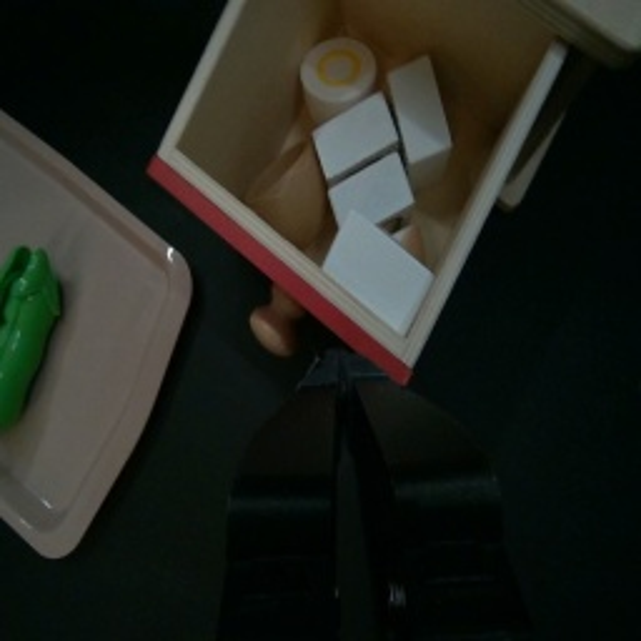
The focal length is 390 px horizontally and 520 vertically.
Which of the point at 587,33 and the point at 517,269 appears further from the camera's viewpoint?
the point at 517,269

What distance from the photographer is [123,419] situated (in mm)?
223

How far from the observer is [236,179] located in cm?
20.6

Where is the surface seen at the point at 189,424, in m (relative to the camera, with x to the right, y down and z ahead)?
(-0.076, 0.045, 0.222)

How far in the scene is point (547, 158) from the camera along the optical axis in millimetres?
221

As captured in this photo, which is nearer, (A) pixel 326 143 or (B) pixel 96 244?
(A) pixel 326 143

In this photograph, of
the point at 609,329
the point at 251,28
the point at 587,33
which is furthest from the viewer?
the point at 609,329

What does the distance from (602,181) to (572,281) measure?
4.7cm

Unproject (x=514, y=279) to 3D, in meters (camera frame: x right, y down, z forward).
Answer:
(0.105, -0.016, 0.214)

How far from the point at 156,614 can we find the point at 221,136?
0.191 metres

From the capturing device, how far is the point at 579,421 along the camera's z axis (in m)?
0.201

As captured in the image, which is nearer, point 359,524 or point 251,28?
point 251,28

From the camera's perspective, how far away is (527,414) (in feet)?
0.670

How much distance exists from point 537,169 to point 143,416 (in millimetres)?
246

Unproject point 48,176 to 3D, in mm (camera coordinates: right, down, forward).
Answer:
(-178, -69, 253)

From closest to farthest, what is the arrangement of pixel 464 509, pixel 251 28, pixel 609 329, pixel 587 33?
1. pixel 464 509
2. pixel 587 33
3. pixel 251 28
4. pixel 609 329

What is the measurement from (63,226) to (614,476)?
33.2 centimetres

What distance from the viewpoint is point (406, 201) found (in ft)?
0.602

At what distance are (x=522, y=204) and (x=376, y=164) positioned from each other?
0.302 feet

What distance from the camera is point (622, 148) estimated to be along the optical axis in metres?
0.217

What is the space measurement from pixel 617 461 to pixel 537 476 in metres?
0.040

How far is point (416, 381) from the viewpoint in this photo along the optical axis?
21.2 centimetres

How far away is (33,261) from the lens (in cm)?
22.3
